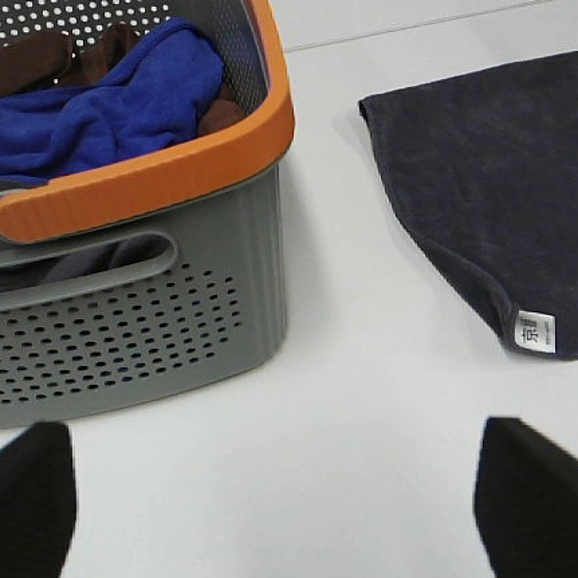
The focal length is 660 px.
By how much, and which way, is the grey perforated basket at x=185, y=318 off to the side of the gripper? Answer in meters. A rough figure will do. Left 0.05 m.
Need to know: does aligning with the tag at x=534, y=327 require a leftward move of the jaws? Nope.
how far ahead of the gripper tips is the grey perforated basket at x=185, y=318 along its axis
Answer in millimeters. 244 mm.
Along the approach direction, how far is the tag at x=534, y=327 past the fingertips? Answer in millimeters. 287 mm.
